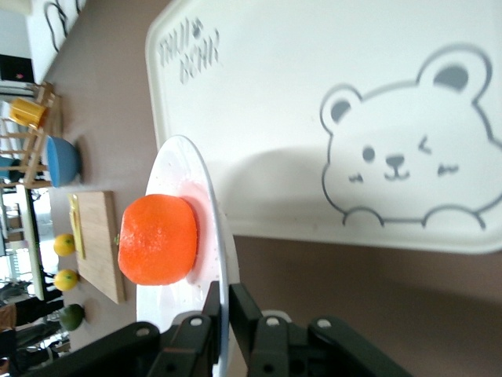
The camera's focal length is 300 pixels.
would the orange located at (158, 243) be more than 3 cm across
Yep

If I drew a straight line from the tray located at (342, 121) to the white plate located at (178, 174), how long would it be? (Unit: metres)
About 0.131 m apart.

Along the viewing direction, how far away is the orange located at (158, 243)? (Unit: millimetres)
215 mm.

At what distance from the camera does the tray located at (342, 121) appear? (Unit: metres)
It's 0.219 m away.

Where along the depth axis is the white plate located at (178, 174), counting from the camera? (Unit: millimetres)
The depth is 239 mm.

